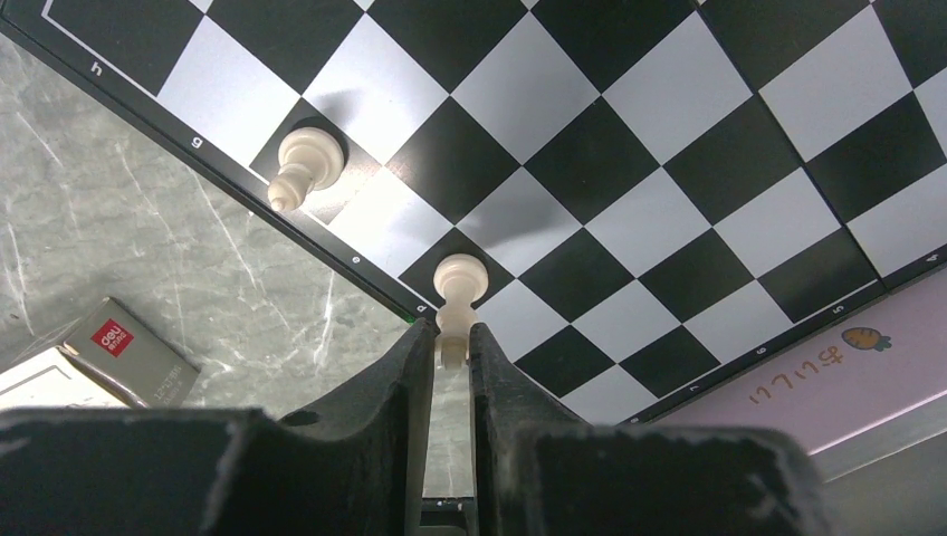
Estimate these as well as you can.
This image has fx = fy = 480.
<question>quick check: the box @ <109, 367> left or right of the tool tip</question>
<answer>left</answer>
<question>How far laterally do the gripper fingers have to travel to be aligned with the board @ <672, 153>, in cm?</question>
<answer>right by 6.9 cm</answer>
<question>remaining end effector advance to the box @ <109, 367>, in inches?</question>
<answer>approx. 0.4 in</answer>
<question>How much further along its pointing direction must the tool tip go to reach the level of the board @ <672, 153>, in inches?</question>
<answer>approx. 1.7 in</answer>
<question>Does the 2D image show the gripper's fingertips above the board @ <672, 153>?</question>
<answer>no</answer>
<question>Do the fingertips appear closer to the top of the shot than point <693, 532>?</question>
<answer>yes</answer>
